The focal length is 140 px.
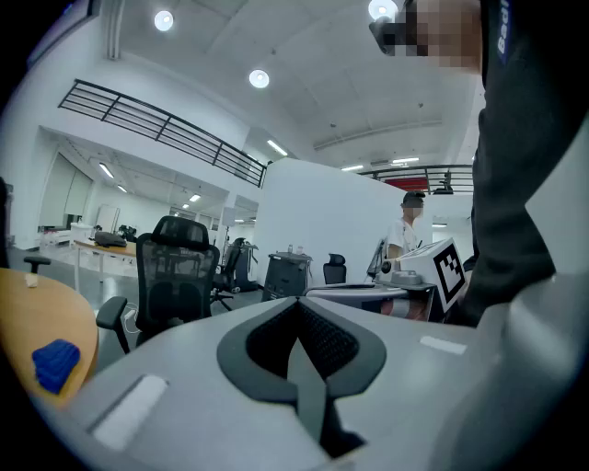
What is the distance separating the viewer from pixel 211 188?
10.891 feet

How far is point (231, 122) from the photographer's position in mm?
3385

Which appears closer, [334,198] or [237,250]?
[237,250]

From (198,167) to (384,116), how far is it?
6113 millimetres

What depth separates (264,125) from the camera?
398.9cm

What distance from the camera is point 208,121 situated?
111.57 inches

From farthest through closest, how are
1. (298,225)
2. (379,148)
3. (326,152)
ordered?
(326,152) → (379,148) → (298,225)

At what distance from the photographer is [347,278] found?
211.1cm

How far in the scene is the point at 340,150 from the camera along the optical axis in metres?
5.956

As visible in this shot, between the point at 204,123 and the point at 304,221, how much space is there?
3740mm

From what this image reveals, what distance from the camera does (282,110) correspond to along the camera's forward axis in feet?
14.521

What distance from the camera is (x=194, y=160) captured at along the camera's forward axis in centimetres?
266.7

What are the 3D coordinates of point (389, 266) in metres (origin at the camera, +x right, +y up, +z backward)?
(0.135, -0.051, -0.174)

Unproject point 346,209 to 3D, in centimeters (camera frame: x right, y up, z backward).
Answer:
(91.1, 39.2, -239.3)

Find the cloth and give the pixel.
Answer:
[55, 364]

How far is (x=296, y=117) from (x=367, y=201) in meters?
4.764

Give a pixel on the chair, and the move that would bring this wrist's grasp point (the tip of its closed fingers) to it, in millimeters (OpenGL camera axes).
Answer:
(175, 267), offset (-729, -164, -555)

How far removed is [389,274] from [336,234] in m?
2.327

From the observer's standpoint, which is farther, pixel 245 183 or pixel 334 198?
pixel 245 183
